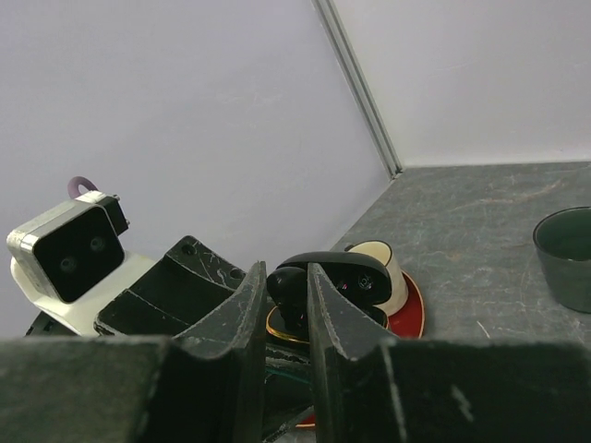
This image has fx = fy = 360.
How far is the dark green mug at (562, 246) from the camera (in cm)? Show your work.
Actual span ≈ 10.8 cm
Endpoints: (562, 210), (562, 304)
Span in the image = 304 − 210 = 94 px
Depth = focal length × actual span / span in the image = 360 × 10.8 / 94 = 41.4 cm
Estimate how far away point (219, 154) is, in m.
0.685
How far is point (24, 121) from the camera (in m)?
0.509
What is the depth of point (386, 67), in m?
0.790
